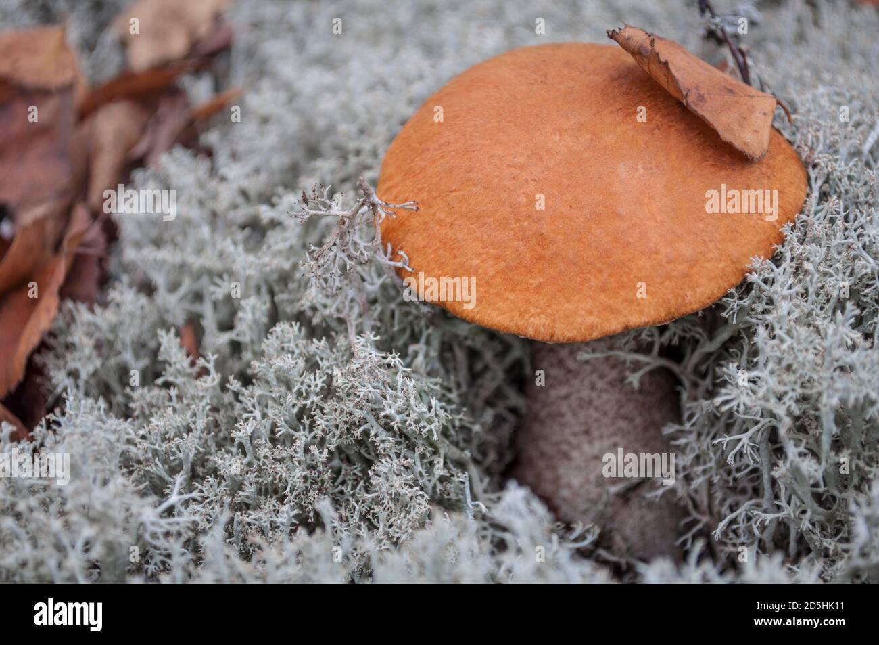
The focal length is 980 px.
Q1. Can you estimate how wide the mushroom stem near 589,442 actually is?
A1. 0.039 metres

Q2. Is it the mushroom stem near 589,442 or the bolete mushroom near 588,239 that's farther from the camera?
A2. the mushroom stem

Q3. Can you estimate how wide the bolete mushroom near 588,239 actually is?
A3. 0.100 metres

Q4. I want to know how far the fallen leaf on mushroom cap near 704,90 is from the camera.
A4. 0.194 metres

